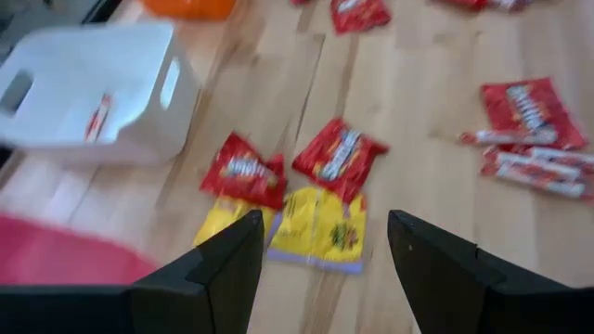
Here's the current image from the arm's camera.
- from the fingertips, is the yellow square packet at [318, 237] under 13 centimetres away
(Y/N)
- N
- How far away from the viewer does the white bin at [71, 65] sit, in centimeters?
- 37.1 centimetres
- Need the vertical delta between the gripper's pointing axis and the white bin at [71, 65] in end-effector coordinates. Measure in centimeters.
- up 5.1 centimetres
- Along the direction of approach, how far does the red candy packet at [335, 161] lie ahead of the tips, in centimeters?
- 18.4 centimetres
- Is the white bin at [71, 65] to the gripper's left or to its right?
- left
- How far should the hand move laterally to line up with the red candy packet at [335, 161], in centimeters?
- right 2.4 centimetres
